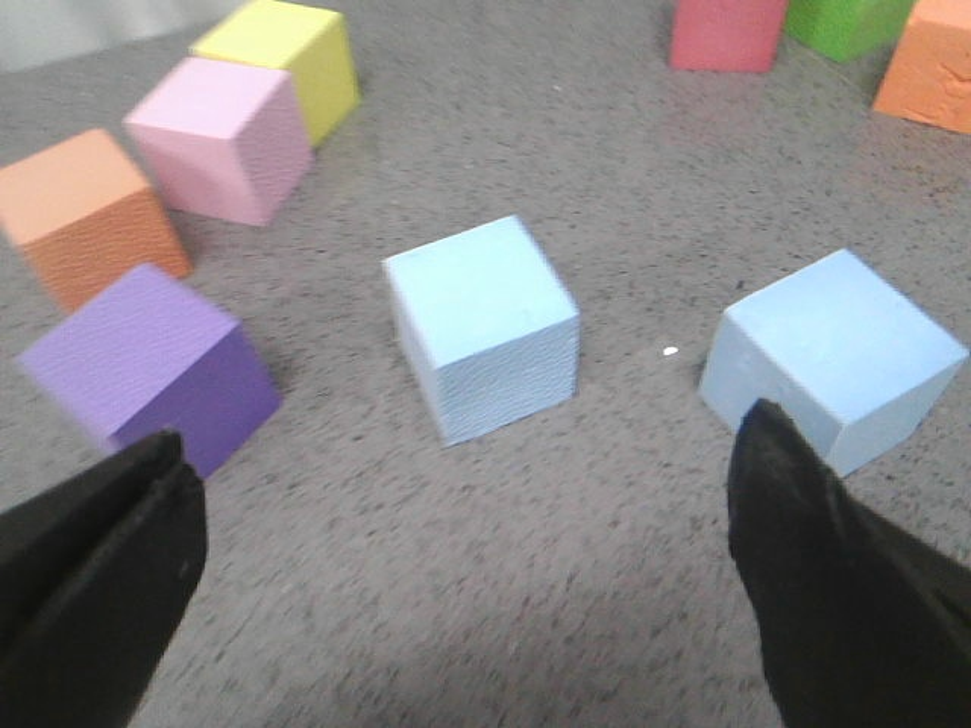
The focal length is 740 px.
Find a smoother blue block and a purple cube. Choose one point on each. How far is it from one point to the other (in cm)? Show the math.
Smoother blue block: at (827, 342), depth ≈ 26.4 cm
Purple cube: at (146, 360), depth ≈ 27.7 cm
Offset across the image ≈ 24.6 cm
Depth offset = 27.7 - 26.4 = 1.3 cm
Total distance = sqrt(offset across the image^2 + depth offset^2) = sqrt(24.6^2 + 1.3^2) = 24.6 cm
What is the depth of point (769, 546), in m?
0.096
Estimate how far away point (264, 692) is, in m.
0.259
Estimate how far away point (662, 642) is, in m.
0.261
